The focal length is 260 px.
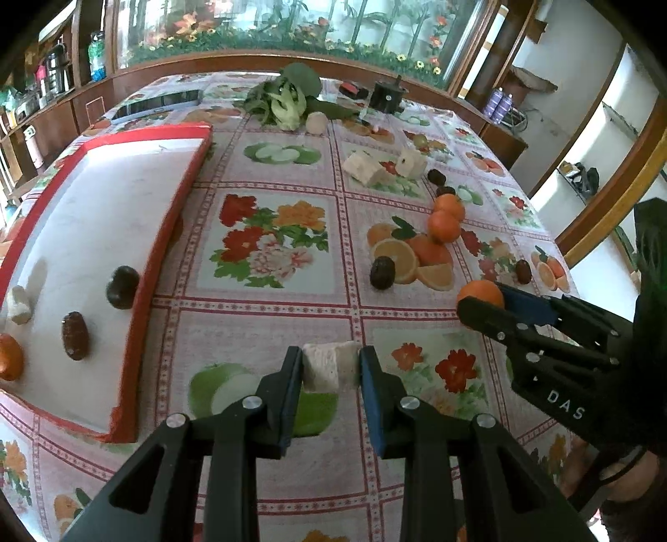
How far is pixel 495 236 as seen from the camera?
272mm

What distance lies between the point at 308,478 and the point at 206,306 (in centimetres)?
12.2

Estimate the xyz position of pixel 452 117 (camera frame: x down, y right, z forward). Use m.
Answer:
(-0.426, 0.307, 0.485)

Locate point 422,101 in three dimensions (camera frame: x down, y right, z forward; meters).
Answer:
(-0.973, 0.485, 1.021)

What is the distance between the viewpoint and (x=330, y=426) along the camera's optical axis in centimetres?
13.3

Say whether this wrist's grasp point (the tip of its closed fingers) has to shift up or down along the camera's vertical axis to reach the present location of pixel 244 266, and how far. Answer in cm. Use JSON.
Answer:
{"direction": "up", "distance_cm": 4.9}

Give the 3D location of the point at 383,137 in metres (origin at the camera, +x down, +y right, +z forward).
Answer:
(-0.230, 0.083, 0.339)

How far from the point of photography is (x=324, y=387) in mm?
109

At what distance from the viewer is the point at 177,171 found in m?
0.206

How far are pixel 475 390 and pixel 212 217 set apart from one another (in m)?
0.250

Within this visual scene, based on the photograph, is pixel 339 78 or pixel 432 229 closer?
pixel 432 229

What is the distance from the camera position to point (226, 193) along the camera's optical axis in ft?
0.673

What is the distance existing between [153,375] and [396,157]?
0.357 meters

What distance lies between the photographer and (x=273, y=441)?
65 millimetres

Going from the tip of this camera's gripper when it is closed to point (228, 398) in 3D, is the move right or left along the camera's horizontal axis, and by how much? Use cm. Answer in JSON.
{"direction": "left", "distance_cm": 5.7}

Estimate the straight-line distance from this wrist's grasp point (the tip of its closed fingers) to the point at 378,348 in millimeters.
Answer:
48

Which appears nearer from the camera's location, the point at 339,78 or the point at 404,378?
the point at 404,378

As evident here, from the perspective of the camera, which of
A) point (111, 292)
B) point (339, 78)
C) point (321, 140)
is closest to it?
point (111, 292)

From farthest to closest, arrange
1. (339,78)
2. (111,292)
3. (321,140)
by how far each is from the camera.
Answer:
(339,78)
(321,140)
(111,292)

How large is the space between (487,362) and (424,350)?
0.067 meters

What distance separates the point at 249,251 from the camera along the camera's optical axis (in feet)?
0.592

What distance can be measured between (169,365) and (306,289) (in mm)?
104

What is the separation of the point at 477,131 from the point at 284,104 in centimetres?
134.6

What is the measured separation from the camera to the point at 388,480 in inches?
4.68

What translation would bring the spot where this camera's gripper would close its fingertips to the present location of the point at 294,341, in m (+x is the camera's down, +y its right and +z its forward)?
(-0.001, -0.021, 0.024)

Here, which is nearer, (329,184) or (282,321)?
(282,321)

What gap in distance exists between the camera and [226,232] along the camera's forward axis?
184 mm
